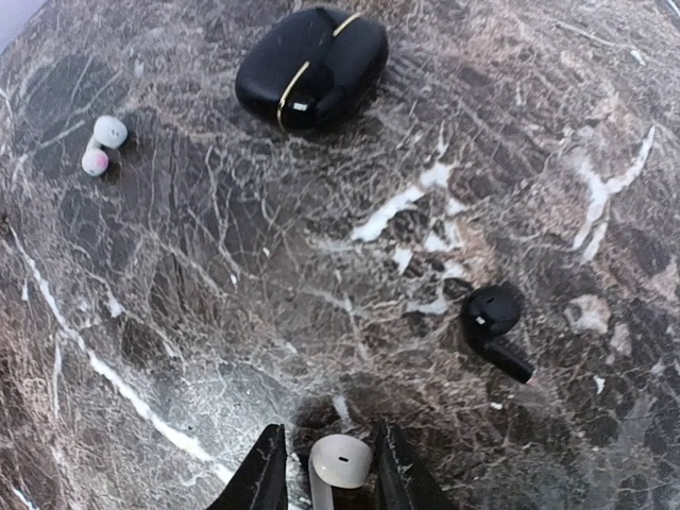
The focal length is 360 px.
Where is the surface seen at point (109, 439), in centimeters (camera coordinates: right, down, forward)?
(-8.7, 7.2, 11.4)

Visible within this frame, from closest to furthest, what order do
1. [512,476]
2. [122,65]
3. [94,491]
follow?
[512,476] < [94,491] < [122,65]

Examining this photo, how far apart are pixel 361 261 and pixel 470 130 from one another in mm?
59

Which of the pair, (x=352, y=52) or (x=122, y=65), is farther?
(x=122, y=65)

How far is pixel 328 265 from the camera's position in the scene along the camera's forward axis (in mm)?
112

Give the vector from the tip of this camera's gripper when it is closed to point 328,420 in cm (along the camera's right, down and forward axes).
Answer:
(-0.1, -0.3, 0.8)

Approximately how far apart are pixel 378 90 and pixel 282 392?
4.26 inches

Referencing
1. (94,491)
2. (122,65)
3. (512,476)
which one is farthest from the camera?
(122,65)

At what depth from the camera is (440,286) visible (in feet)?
0.341

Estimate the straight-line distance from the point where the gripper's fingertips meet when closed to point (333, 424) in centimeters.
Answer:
0.8

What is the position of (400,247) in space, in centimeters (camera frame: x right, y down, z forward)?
(2.1, -0.3, 10.9)

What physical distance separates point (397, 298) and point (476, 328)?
2.5cm

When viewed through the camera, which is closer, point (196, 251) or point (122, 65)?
point (196, 251)

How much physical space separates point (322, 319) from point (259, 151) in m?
0.064

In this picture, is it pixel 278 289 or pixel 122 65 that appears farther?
pixel 122 65

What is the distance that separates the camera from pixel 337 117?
0.112m

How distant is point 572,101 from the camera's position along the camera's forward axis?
0.352 feet

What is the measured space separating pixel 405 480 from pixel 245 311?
71 millimetres

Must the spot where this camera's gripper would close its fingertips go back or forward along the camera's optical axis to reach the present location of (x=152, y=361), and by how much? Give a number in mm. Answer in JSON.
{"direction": "forward", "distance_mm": 23}

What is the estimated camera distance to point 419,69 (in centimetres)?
12.2

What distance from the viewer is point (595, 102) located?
105 mm

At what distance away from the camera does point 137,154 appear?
13.9 centimetres

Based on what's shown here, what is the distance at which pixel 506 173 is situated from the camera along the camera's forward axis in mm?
107

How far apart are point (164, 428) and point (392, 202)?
111 millimetres

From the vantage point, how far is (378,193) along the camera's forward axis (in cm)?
11.4

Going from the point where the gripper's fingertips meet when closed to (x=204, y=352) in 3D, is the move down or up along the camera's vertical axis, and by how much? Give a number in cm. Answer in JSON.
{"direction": "up", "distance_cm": 2.0}

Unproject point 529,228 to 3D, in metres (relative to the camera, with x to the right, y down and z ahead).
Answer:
(0.062, -0.008, 0.102)
